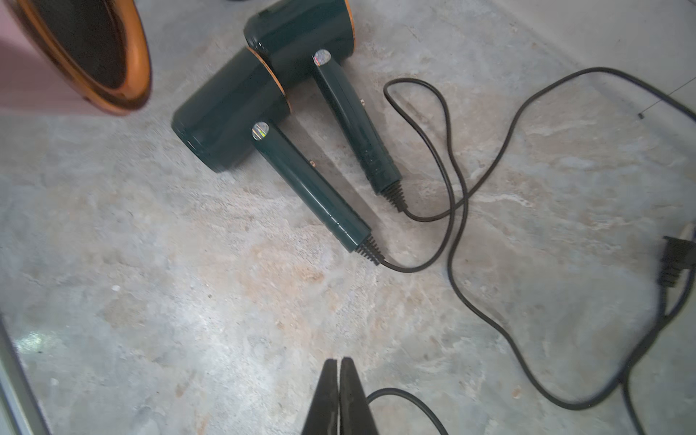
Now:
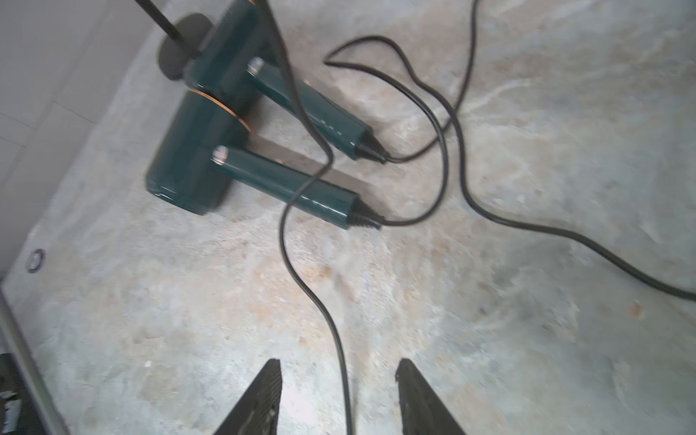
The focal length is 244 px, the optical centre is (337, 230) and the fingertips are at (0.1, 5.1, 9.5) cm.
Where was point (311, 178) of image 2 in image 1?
[336, 196]
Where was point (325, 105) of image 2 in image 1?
[372, 136]
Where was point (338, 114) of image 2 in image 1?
[380, 151]
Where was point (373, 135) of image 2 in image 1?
[400, 183]
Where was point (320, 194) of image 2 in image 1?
[342, 217]
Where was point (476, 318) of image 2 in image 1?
[420, 359]
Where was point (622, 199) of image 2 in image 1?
[541, 319]
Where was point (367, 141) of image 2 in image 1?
[395, 188]
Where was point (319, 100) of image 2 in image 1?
[368, 127]
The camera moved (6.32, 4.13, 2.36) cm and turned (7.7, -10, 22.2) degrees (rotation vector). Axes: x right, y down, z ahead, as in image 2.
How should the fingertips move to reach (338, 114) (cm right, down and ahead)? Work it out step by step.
In image 1: (380, 151)
Lens distortion: small
With the camera's turn undone = (380, 151) rotated by (-7.7, 10, -22.2) degrees = (395, 165)
Disparity in x = 395 - 338 = 57 px
Pixels from centre = 395 - 337 = 58 px
Depth = (focal length · move right - pixels from centre · move ahead) / disparity = (244 · 6.32 - 58 · 2.36) / 57 = (1542.08 - 136.88) / 57 = 1405.2 / 57 = 24.7 cm
Right of the camera ≈ 0.1 cm
Down from the camera ≈ -11.0 cm
Offset = (right, down, depth) - fingertips = (0.1, -11.0, 24.7) - (0.1, 5.1, 9.5) = (0.0, -16.1, 15.2) cm
Between the fingers? no
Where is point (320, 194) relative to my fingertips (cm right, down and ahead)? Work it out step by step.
In image 1: (342, 217)
Lens distortion: small
With the camera's turn undone = (342, 217) rotated by (-7.7, 10, -22.2) degrees = (385, 240)
Disparity in x = 385 - 320 = 65 px
Pixels from centre = 385 - 337 = 48 px
Depth = (focal length · move right - pixels from centre · move ahead) / disparity = (244 · 6.32 - 48 · 2.36) / 65 = (1542.08 - 113.28) / 65 = 1428.8 / 65 = 22.0 cm
Right of the camera ≈ -1.5 cm
Down from the camera ≈ -3.0 cm
Offset = (right, down, depth) - fingertips = (-1.5, -3.0, 22.0) - (0.1, 5.1, 9.5) = (-1.6, -8.1, 12.5) cm
Between the fingers? no
